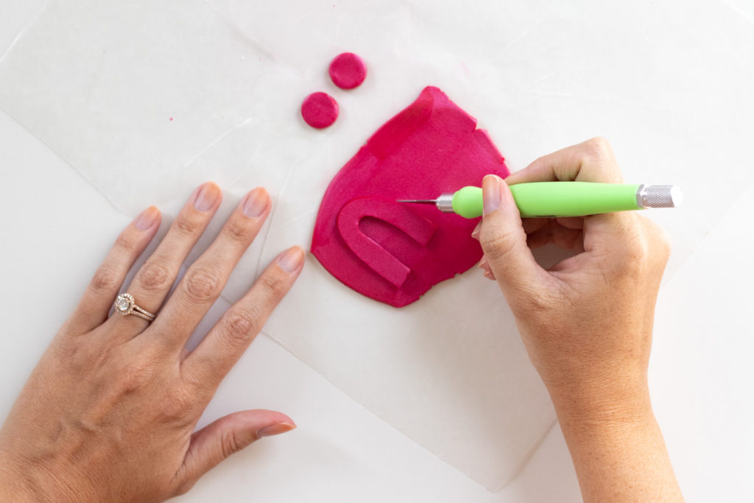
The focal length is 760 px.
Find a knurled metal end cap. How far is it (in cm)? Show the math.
Pixel: (659, 196)
Edges: (636, 196), (682, 197)
Span in pixels = sqrt((682 - 636)^2 + (197 - 196)^2) = 46 px
Actual span ≈ 2.1 cm
Distance = focal length * actual span / span in pixels = 760 * 2.1 / 46 = 34.7 cm
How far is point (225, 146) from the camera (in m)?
0.488
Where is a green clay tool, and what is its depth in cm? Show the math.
Pixel: (563, 199)
Edges: (400, 202), (681, 197)
Span in pixels = sqrt((681 - 400)^2 + (202 - 197)^2) = 281 px
Actual span ≈ 14.5 cm
Distance = focal length * actual span / span in pixels = 760 * 14.5 / 281 = 39.2 cm
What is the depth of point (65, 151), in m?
0.484
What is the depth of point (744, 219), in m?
0.508
